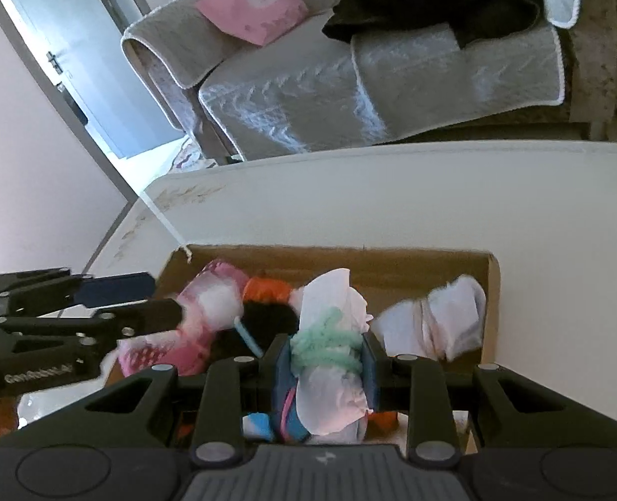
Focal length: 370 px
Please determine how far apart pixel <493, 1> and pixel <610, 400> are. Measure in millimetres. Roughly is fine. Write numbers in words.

Nine hundred sixty-two millimetres.

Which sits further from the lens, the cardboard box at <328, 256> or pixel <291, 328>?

The cardboard box at <328, 256>.

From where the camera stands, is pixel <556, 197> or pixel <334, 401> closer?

Pixel <334, 401>.

